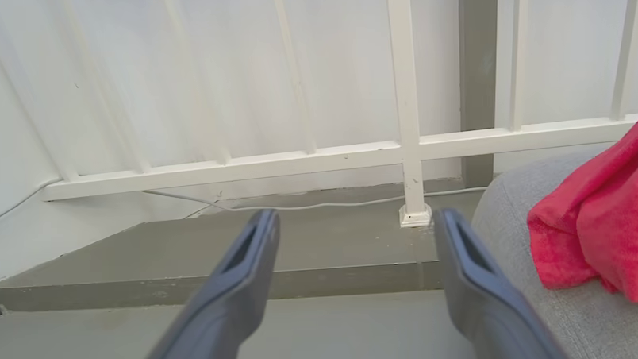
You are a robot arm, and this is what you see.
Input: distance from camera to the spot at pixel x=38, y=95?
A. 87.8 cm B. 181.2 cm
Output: A
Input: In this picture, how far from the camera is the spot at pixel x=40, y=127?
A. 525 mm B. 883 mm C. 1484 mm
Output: B
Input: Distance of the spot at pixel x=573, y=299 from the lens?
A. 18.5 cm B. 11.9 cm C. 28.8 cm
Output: C
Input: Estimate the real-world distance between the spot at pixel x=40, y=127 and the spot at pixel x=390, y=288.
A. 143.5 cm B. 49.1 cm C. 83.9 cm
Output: C
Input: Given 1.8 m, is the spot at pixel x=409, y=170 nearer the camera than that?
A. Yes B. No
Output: A
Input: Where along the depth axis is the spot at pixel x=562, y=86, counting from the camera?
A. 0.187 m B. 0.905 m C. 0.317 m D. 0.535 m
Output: B
